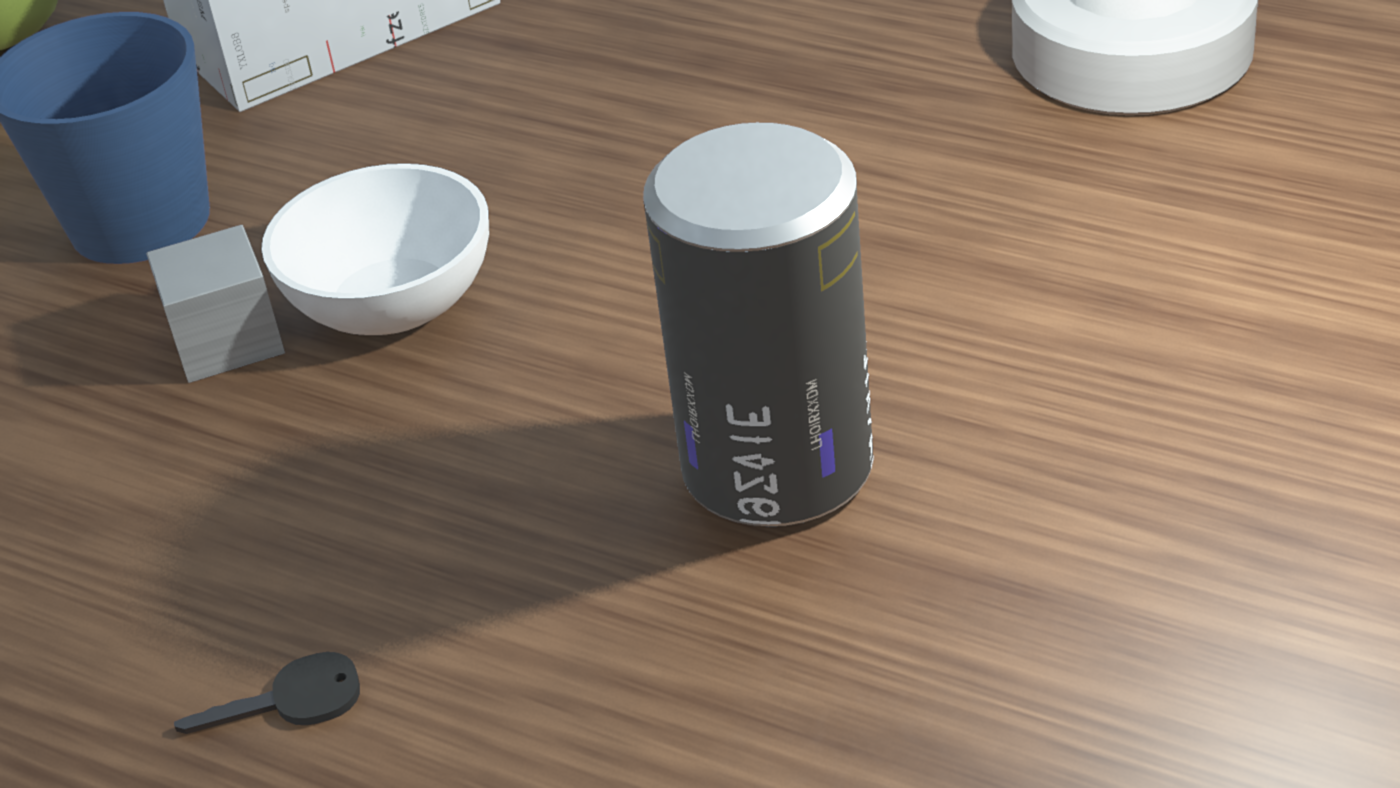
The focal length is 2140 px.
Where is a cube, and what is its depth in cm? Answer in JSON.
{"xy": [216, 303], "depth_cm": 79.0}
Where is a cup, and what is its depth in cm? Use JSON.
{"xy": [120, 154], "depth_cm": 82.9}
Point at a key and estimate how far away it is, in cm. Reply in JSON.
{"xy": [292, 695], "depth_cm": 67.3}
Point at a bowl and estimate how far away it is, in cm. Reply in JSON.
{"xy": [379, 247], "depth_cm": 84.9}
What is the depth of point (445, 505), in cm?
73.9
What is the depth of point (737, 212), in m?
0.644
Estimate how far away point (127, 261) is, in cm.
87.0
